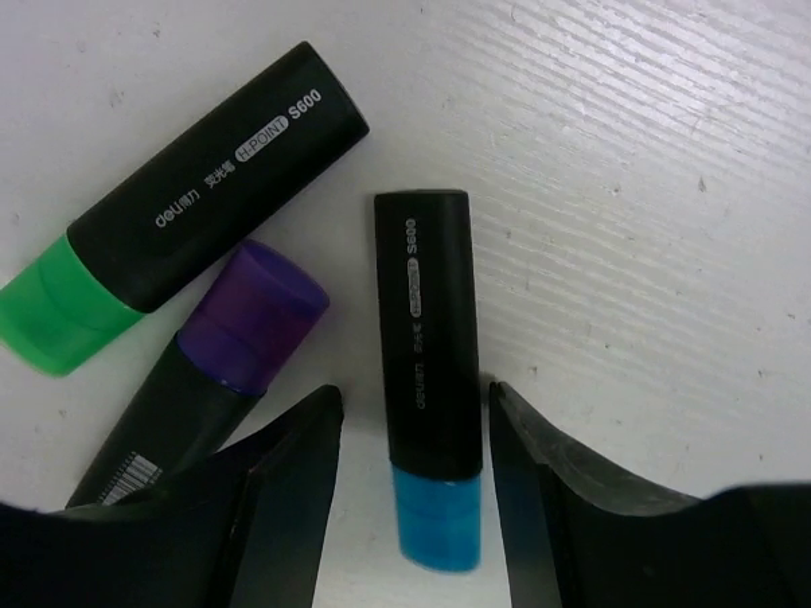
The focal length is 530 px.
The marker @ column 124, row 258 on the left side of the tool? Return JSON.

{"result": true}

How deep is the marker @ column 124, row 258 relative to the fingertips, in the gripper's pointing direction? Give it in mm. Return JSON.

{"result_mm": 10}

